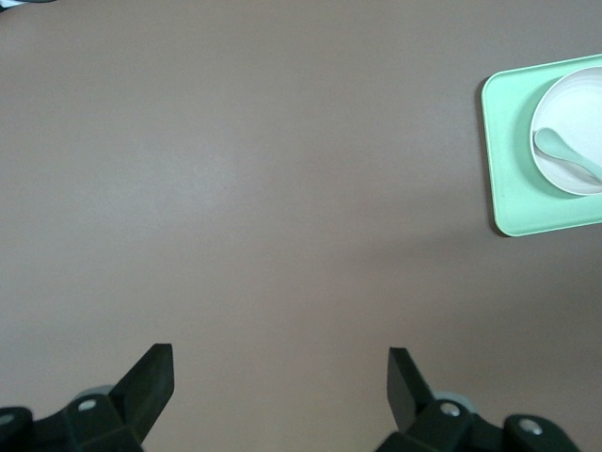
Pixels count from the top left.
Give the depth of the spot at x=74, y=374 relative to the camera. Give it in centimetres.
64.3

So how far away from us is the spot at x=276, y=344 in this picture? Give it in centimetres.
63.0

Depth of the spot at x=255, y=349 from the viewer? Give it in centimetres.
63.2

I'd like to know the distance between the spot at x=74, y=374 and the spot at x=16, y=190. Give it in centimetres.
33.3

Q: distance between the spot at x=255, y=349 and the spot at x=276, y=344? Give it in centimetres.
3.8

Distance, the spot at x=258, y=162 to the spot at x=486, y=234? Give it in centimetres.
39.8

